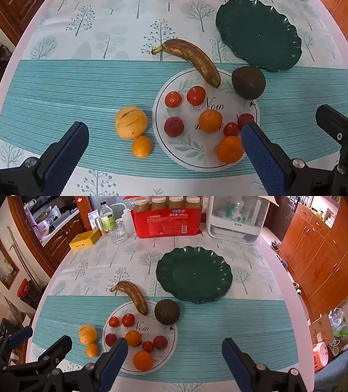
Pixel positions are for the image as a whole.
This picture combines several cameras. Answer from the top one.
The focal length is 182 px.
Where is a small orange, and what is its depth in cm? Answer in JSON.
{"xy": [142, 146], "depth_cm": 26.9}
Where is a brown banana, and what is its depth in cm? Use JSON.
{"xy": [194, 59], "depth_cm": 35.1}
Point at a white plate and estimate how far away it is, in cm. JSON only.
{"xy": [185, 153], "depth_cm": 28.6}
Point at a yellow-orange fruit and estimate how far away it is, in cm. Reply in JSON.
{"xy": [131, 121], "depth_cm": 26.7}
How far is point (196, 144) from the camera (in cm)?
29.3
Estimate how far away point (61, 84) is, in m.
0.360
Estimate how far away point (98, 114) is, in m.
0.326
